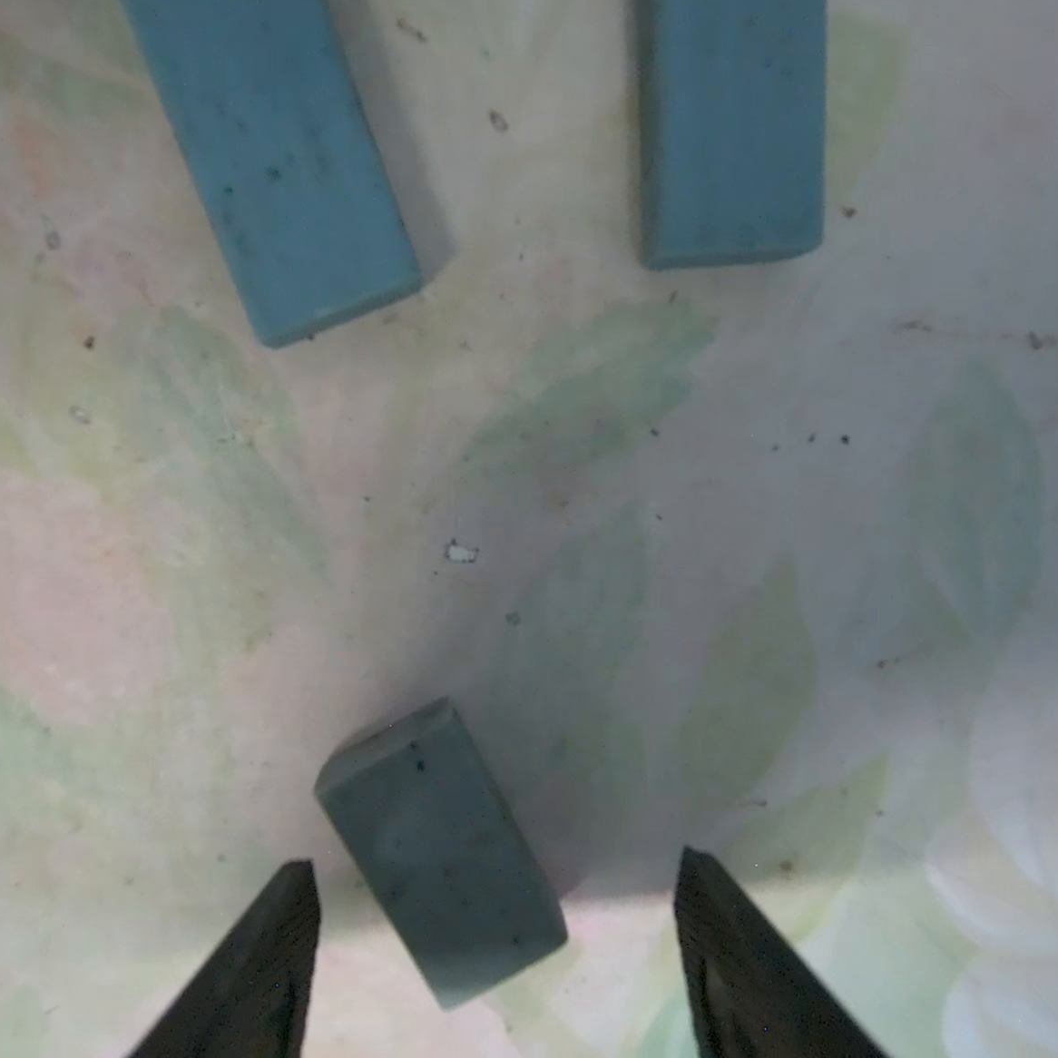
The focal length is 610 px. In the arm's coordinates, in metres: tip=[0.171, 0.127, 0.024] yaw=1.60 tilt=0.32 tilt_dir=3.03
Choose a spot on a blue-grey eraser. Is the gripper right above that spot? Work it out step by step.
Blue-grey eraser: pixel (437, 852)
Spot straight below the gripper: (483, 866)
Offset right in the image ~ -0.007 m
Offset up in the image ~ 0.003 m
Image right, in the arm's axes = (cos(yaw), sin(yaw)) = (cos(1.60), sin(1.60)) = (-0.029, 1.000)
Image up, in the arm's axes = (-sin(yaw), cos(yaw)) = (-1.000, -0.029)
Move = offset right * image right + offset up * image up = -0.007 * (-0.029, 1.000) + 0.003 * (-1.000, -0.029) = (-0.003, -0.007) m
New position = tip + move = (0.171, 0.127) + (-0.003, -0.007) = (0.168, 0.120) m
Distance to move = sqrt((-0.003)**2 + (-0.007)**2) = 0.008 m
Lined up (within 0.02 m)? 0.008 < 0.02, so yes
